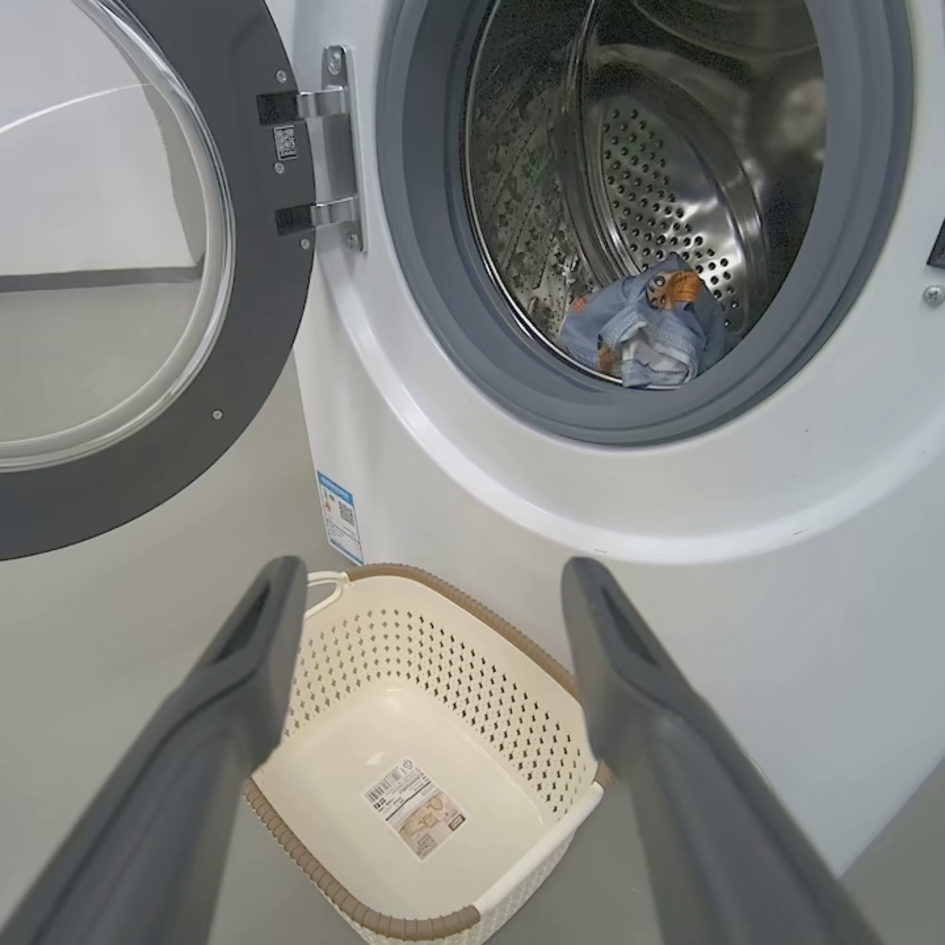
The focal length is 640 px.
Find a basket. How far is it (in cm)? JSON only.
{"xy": [421, 792], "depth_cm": 53.5}
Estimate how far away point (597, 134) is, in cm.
63.8
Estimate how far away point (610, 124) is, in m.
0.627
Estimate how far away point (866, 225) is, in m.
0.261
